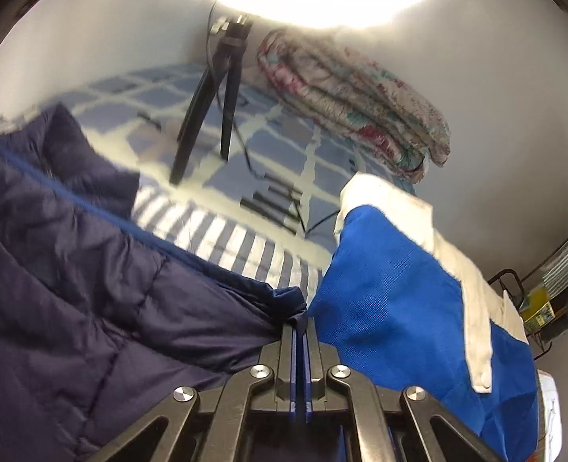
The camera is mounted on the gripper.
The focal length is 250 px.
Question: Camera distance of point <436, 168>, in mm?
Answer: roughly 1054 millimeters

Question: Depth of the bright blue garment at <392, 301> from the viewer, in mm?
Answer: roughly 122 millimeters

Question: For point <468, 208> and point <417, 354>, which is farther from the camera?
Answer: point <468, 208>

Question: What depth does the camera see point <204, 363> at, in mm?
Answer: roughly 118 millimeters

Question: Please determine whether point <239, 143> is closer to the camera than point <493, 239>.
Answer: yes

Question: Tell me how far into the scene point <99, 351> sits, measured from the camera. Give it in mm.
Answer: roughly 93 millimeters

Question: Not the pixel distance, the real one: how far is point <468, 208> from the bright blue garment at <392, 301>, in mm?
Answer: roughly 1410 millimeters

